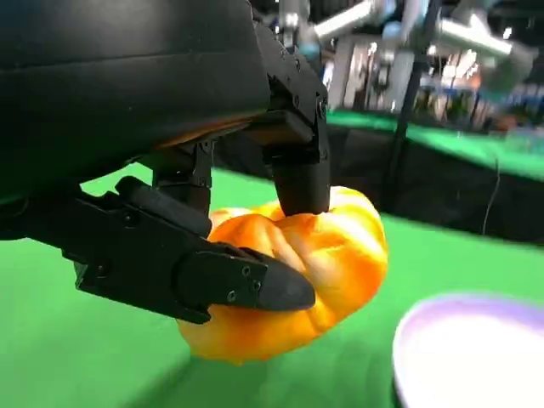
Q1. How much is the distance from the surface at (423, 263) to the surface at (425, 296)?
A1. around 7 cm

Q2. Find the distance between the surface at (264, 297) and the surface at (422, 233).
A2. around 39 cm

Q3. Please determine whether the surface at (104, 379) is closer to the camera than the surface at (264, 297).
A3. no

